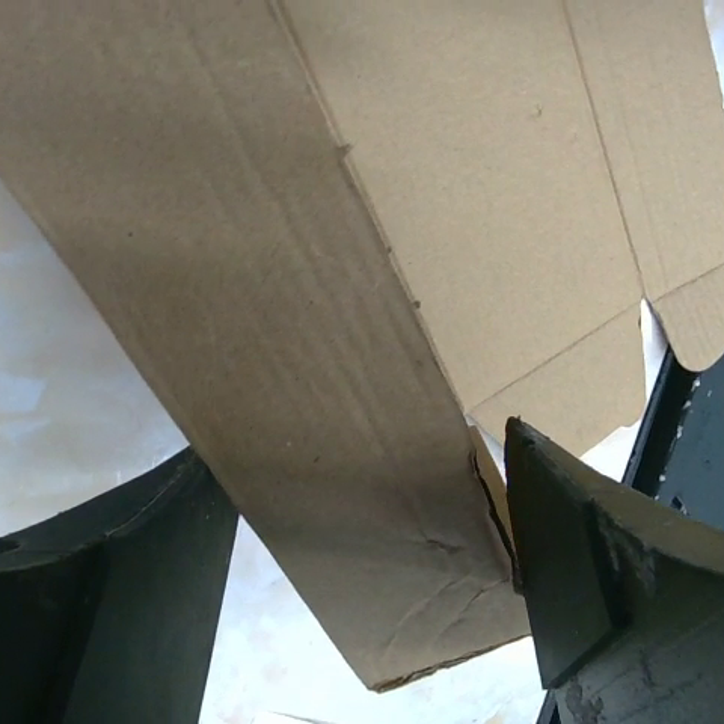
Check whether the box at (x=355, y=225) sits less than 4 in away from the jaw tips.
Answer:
yes
